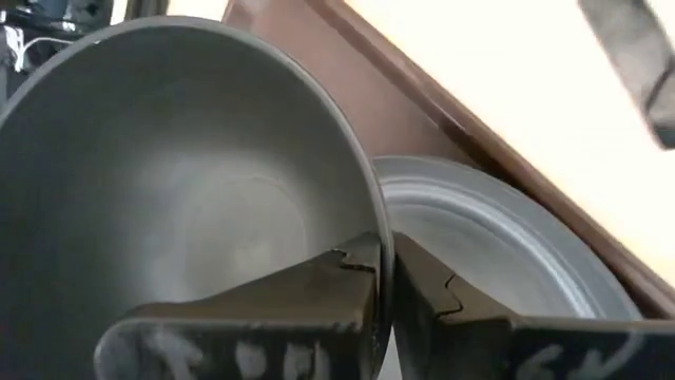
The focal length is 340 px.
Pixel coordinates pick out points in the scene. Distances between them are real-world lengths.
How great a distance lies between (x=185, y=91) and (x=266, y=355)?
115 mm

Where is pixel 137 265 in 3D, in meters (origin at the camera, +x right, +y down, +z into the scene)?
(-0.089, 0.032, 0.148)

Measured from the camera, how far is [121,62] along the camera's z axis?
0.368ft

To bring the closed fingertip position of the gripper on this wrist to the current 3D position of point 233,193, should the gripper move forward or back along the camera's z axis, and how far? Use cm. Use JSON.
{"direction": "forward", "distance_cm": 3.9}

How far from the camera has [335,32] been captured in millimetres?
258

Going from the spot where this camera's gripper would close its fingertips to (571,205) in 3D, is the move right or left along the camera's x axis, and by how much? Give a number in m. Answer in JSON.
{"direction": "right", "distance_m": 0.094}

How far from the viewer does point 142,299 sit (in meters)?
0.147

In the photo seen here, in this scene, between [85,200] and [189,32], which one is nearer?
[189,32]

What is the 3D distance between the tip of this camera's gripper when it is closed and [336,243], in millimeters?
24

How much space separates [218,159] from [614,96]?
0.597ft

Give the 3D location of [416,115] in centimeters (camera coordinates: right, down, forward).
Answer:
(4.9, -5.0, 22.0)

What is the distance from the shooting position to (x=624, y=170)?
156 mm

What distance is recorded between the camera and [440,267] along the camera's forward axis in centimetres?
8.1

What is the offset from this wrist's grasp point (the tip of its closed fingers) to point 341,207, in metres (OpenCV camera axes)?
(-0.010, -0.014, 0.016)

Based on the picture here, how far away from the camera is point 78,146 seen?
0.420ft

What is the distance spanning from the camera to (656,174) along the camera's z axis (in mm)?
149

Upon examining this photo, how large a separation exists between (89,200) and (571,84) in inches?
8.89

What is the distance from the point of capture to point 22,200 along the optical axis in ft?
0.403

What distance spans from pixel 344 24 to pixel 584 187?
0.178 metres

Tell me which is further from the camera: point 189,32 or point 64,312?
point 64,312

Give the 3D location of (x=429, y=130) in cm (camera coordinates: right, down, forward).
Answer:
(5.6, -4.0, 21.5)

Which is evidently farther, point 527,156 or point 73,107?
point 527,156

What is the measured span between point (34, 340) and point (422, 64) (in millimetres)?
233

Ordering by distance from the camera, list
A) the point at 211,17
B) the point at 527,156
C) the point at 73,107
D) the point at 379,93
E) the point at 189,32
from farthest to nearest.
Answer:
1. the point at 211,17
2. the point at 379,93
3. the point at 527,156
4. the point at 73,107
5. the point at 189,32

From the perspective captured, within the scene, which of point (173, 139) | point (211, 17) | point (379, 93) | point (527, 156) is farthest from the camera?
point (211, 17)

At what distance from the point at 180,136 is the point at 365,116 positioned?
0.140 m

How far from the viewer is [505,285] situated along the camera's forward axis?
0.618 feet
